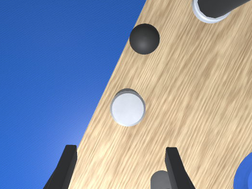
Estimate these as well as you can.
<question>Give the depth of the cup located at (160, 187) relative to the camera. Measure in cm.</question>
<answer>44.3 cm</answer>
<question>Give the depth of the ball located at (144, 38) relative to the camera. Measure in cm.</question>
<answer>44.9 cm</answer>
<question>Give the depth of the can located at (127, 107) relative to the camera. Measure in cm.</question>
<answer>40.3 cm</answer>
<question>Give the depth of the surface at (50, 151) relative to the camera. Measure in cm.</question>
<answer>121.8 cm</answer>
